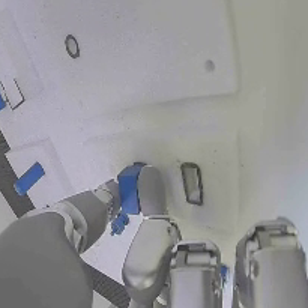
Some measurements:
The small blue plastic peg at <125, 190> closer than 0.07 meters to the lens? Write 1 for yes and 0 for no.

0

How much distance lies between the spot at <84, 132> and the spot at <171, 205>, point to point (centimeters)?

around 8.2 centimeters

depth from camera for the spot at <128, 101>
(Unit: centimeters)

around 11.7 centimeters

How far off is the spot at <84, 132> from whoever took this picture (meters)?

around 0.158 meters

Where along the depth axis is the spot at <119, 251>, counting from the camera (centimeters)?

around 24.0 centimeters

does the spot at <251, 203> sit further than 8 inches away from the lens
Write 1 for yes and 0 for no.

0

